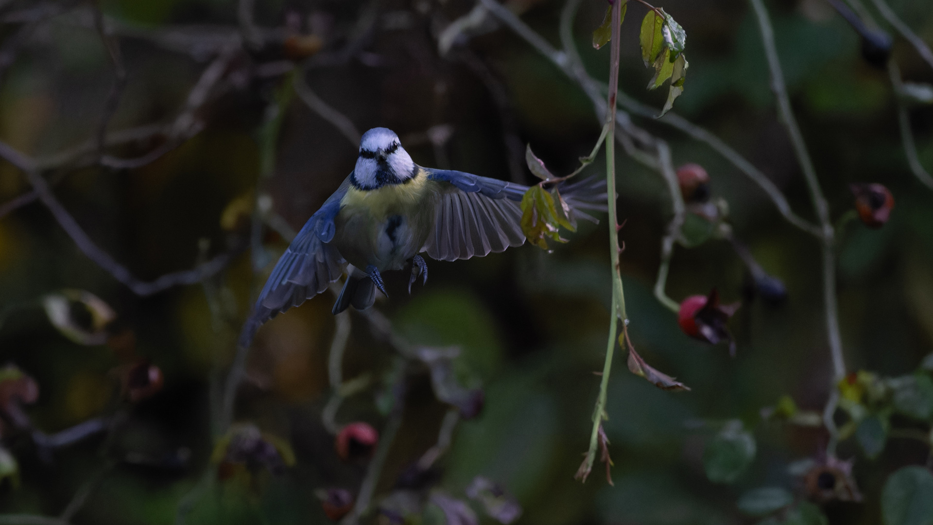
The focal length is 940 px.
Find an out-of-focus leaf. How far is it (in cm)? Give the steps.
Location: (79, 316)
Opposite edges: (42, 298), (106, 333)
Size in the image = sqrt((106 - 42)**2 + (333 - 298)**2) = 73 px
True size ~ 3.7 cm
Distance from the camera = focal length * true size / size in the image = 940 * 3.7 / 73 = 47.6 cm
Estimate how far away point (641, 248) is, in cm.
50.2
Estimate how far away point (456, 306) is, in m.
0.483
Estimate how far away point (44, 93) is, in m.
0.509
